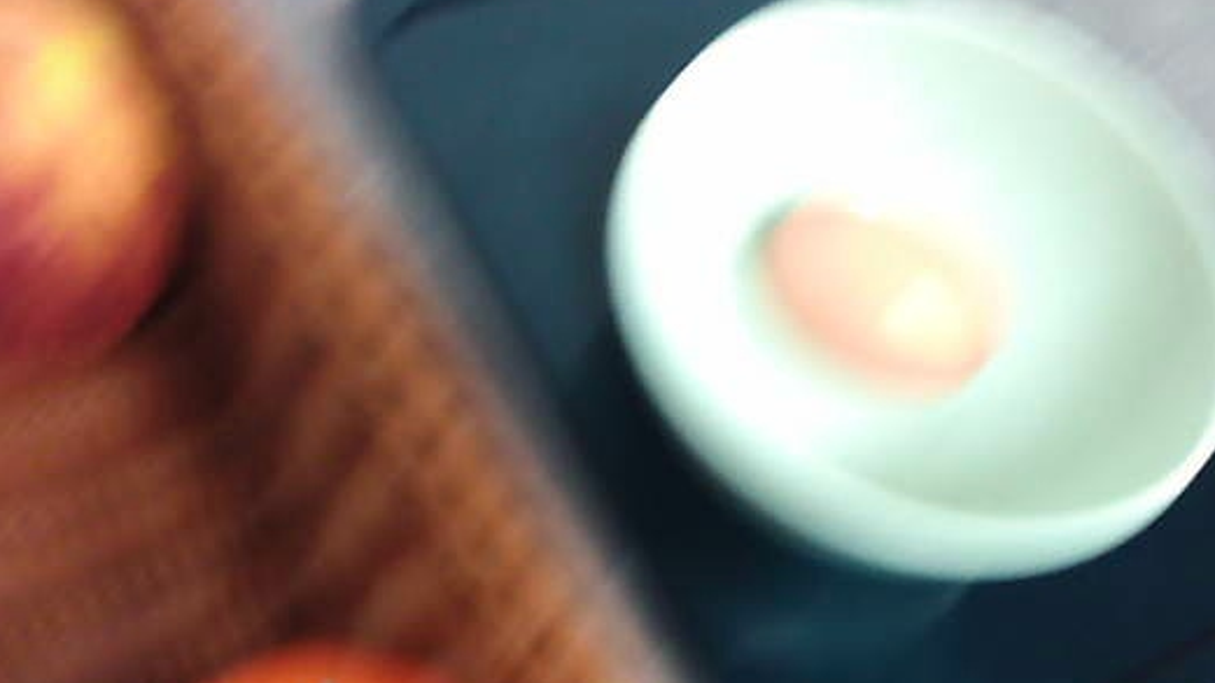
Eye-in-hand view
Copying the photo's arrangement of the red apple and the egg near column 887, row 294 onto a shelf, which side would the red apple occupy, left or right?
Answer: left
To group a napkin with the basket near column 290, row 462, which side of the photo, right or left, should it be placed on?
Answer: left
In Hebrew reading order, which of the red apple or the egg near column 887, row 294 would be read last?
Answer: the red apple
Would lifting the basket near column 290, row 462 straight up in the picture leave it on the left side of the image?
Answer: yes
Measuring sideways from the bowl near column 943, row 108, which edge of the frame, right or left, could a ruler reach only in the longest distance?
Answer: left
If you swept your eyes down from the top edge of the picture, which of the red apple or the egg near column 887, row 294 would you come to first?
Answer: the red apple
